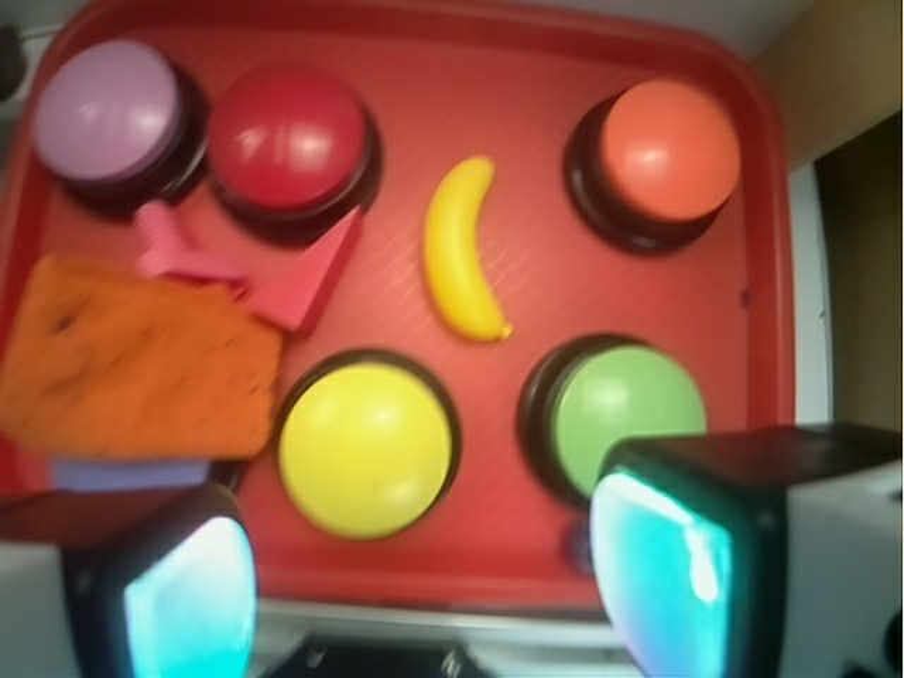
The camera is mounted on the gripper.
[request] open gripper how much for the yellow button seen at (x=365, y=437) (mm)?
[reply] around 75 mm
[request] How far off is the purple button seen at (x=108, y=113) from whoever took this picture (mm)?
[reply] around 204 mm
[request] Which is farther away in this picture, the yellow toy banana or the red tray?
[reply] the red tray
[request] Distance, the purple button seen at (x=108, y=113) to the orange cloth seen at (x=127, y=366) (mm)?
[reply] around 129 mm
